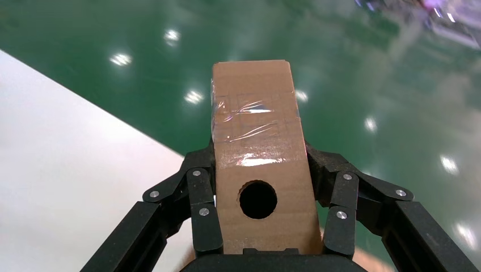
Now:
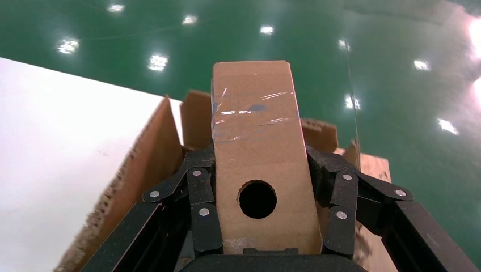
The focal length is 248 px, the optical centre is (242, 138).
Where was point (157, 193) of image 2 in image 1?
on the gripper
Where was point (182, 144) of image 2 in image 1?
hidden
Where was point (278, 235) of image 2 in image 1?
moved
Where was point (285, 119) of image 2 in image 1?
moved
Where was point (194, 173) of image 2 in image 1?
on the gripper
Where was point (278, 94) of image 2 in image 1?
moved
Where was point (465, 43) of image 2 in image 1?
out of view
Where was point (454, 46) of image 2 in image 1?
out of view
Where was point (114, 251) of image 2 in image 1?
on the gripper
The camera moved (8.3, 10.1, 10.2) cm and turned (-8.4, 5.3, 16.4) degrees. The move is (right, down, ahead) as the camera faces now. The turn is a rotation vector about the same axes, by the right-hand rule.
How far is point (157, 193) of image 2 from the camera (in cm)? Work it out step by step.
Same point in image 1: it moves with the camera, so can't triangulate
Depth by eye ≈ 10.4 cm
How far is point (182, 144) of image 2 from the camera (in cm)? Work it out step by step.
Same point in image 1: hidden, so can't triangulate
Depth by eye ≈ 52.4 cm
